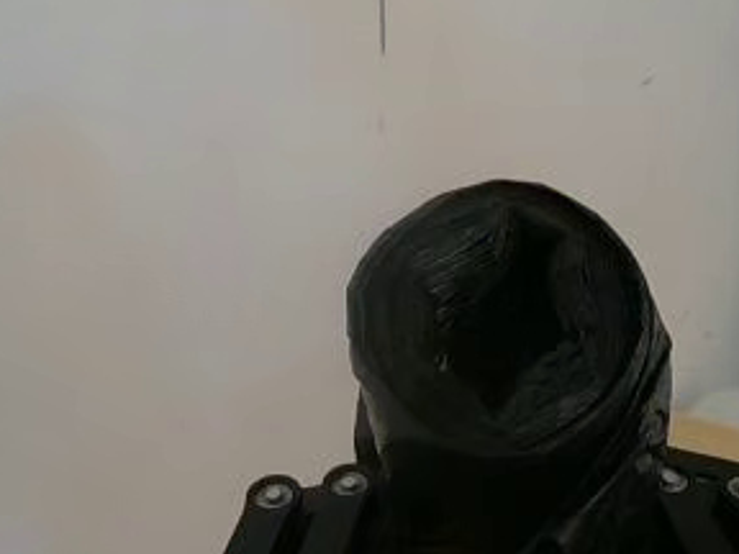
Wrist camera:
Q: Give me the range from the camera to point [499, 6]. Answer in m.
A: 0.397 metres
Q: Could you estimate how far point [460, 229] is from the camera in m?
A: 0.146 metres
Q: What's the distance from my viewpoint to point [88, 96] in m?
A: 0.274 metres
Q: Camera distance of point [540, 547] in m?
A: 0.139 metres
Q: How far does point [75, 152] lie from the point of view of this shot in m?
A: 0.276 metres
